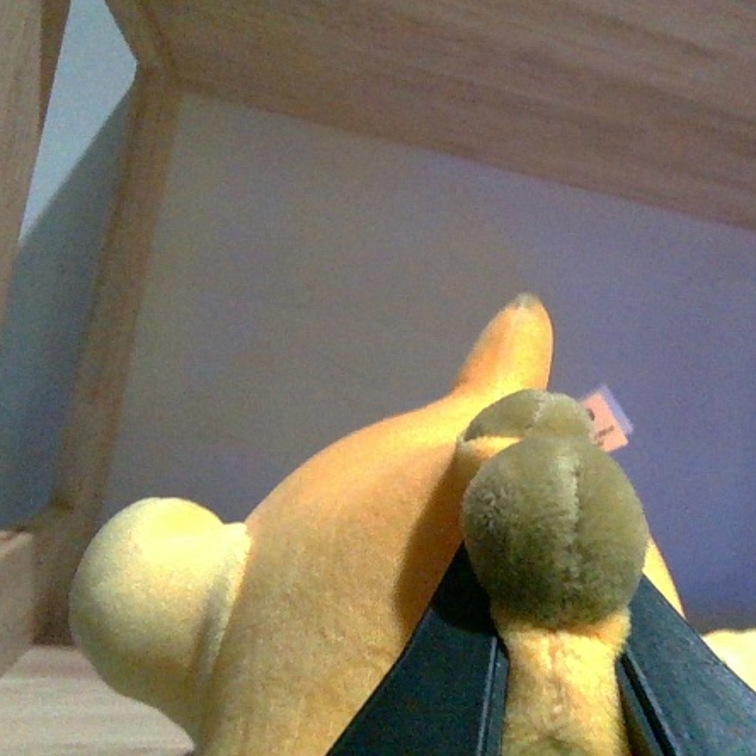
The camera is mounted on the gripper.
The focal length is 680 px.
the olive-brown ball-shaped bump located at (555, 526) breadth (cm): 2.0
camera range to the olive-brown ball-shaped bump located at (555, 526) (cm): 7.1
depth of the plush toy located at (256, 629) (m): 0.125
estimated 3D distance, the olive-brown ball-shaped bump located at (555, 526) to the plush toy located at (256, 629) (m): 0.080
